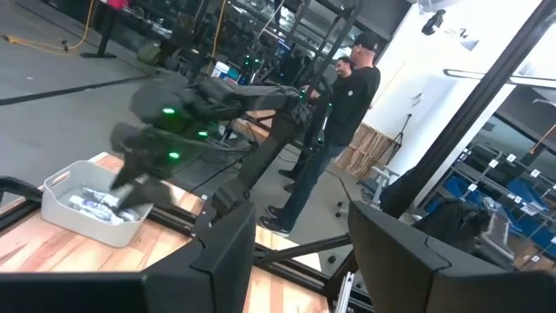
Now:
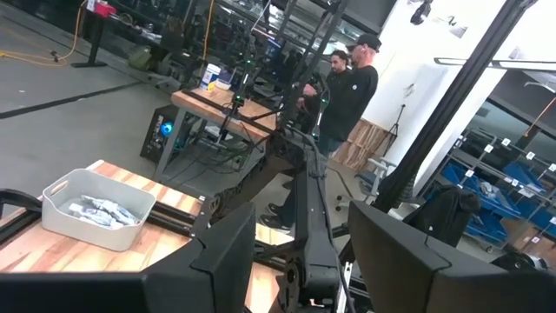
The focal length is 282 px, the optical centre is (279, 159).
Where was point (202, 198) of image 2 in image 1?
[205, 197]
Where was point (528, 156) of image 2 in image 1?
[533, 174]
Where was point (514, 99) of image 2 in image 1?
[521, 115]
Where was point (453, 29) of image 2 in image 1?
[465, 41]
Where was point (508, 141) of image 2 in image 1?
[513, 157]
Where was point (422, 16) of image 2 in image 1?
[434, 26]
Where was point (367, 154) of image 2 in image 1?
[370, 161]
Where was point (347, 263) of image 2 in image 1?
[349, 273]
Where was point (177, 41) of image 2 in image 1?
[187, 37]
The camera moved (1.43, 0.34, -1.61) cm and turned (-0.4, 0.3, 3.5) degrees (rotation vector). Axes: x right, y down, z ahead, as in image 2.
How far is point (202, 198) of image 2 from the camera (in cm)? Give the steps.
Match in image 1: (205, 197)
Lens distortion: small
Without the rotation = (205, 197) rotated by (0.4, -0.3, -3.5) degrees = (206, 200)
Shift in x = 206 - 202 = 4 px, too small to triangulate
Estimated depth ≈ 92.0 cm
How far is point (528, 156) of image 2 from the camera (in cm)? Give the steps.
Match in image 1: (533, 174)
Lens distortion: small
Without the rotation = (533, 174) rotated by (0.4, -0.3, -3.5) degrees = (531, 157)
Shift in x = 531 - 528 = 3 px, too small to triangulate
Estimated depth ≈ 457.3 cm
